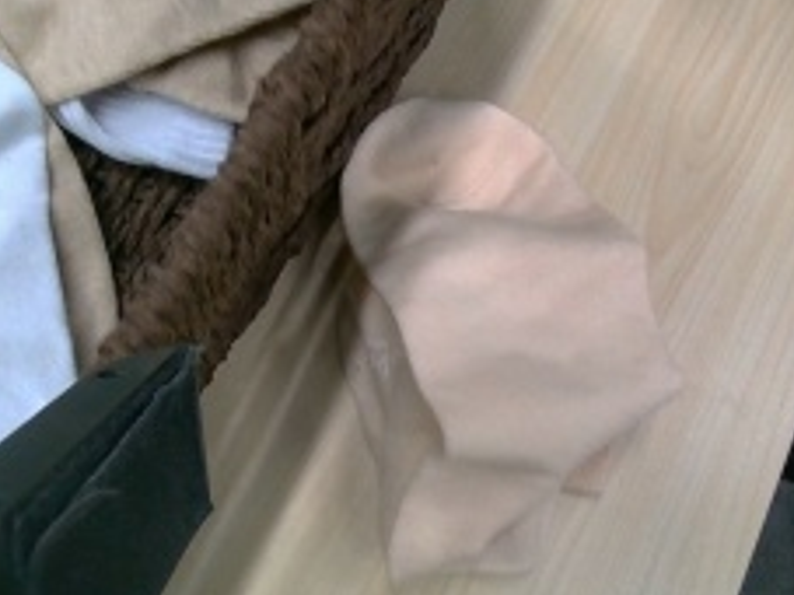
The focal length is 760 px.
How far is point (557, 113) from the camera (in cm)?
26.0
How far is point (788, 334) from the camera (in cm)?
26.4
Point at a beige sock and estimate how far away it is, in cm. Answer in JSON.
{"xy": [484, 320], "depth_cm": 19.5}
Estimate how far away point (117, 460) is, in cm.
7.3
